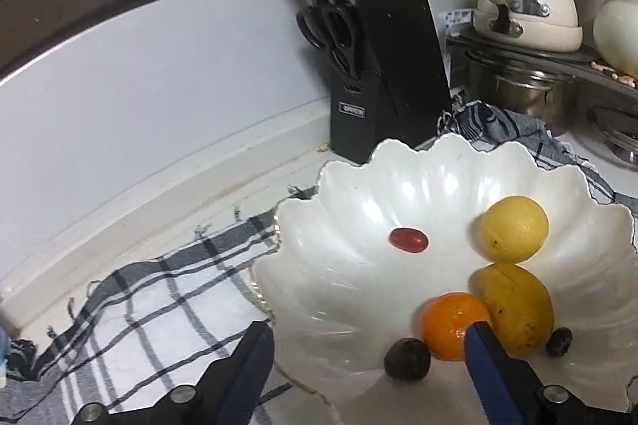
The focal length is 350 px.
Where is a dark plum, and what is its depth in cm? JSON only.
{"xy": [406, 358], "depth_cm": 20.1}
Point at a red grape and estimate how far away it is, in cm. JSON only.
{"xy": [408, 239], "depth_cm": 28.9}
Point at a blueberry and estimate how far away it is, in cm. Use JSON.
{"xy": [559, 341], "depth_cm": 20.0}
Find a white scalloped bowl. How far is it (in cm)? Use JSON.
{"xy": [350, 216], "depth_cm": 29.6}
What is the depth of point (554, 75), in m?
0.393
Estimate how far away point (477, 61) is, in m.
0.449
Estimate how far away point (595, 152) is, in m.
0.436
